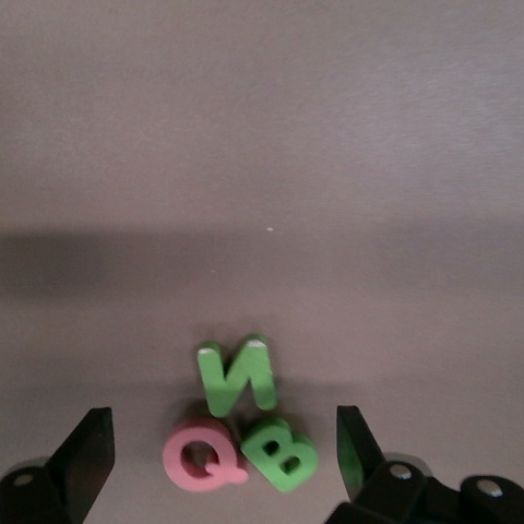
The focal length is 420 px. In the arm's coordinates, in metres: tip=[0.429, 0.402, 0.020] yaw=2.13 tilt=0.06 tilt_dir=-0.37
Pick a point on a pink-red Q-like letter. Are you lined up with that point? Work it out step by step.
Pink-red Q-like letter: pixel (203, 460)
Where the gripper would land: (229, 392)
Gap right in the picture ≈ -0.013 m
Gap up in the picture ≈ -0.036 m
Picture right, in the arm's axes = (cos(yaw), sin(yaw)) = (cos(2.13), sin(2.13)) = (-0.531, 0.848)
Picture up, in the arm's axes = (-sin(yaw), cos(yaw)) = (-0.848, -0.531)
Move = gap right * picture right + gap up * picture up = -0.013 * (-0.531, 0.848) + (-0.036) * (-0.848, -0.531) = (0.037, 0.008) m
New position = tip + move = (0.429, 0.402) + (0.037, 0.008) = (0.466, 0.410) m
Length of the move = sqrt(0.037^2 + 0.008^2) = 0.038 m
Lined up (within 0.02 m)? 0.038 >= 0.02, so no
